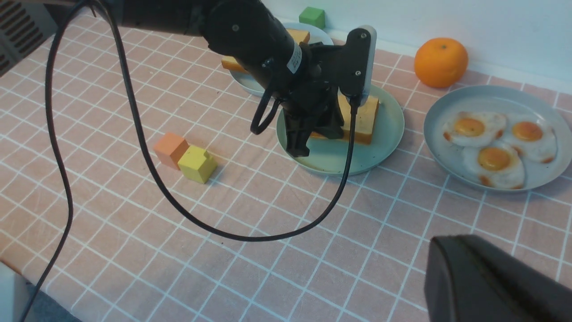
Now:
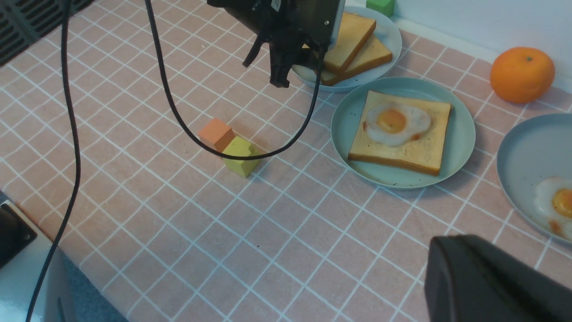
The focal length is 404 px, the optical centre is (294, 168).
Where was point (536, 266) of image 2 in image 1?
[475, 221]
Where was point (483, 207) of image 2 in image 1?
[423, 179]
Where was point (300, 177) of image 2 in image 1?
[256, 176]
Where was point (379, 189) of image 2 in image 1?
[329, 177]
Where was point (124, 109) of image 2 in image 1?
[79, 138]
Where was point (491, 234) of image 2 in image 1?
[432, 200]
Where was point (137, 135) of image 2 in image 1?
[93, 159]
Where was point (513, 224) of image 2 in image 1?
[450, 189]
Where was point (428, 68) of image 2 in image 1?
hidden
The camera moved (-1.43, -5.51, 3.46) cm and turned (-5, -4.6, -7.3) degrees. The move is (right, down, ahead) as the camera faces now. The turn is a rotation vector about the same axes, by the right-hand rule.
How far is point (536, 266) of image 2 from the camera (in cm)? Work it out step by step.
In image 1: (475, 221)
Lens distortion: small
With the camera's turn undone = (475, 221) rotated by (5, 4.6, 7.3) degrees = (507, 212)
Parallax in y = 212 − 266 = -54 px
Pixels from centre = 212 − 168 = 44 px
Depth = (focal length × move down − pixels from centre × move ahead) / parallax = (404 × (-5.51) − 44 × 3.46) / (-54) = (-2226.04 − 152.24) / (-54) = -2378.28 / (-54) = 44.0 cm
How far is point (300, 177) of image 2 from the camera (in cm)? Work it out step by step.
In image 1: (256, 176)
Lens distortion: small
With the camera's turn undone = (256, 176) rotated by (5, 4.6, 7.3) degrees = (290, 138)
Parallax in y = 138 − 177 = -39 px
Pixels from centre = 138 − 168 = -30 px
Depth = (focal length × move down − pixels from centre × move ahead) / parallax = (404 × (-5.51) − (-30) × 3.46) / (-39) = (-2226.04 − (-103.8)) / (-39) = -2122.24 / (-39) = 54.4 cm
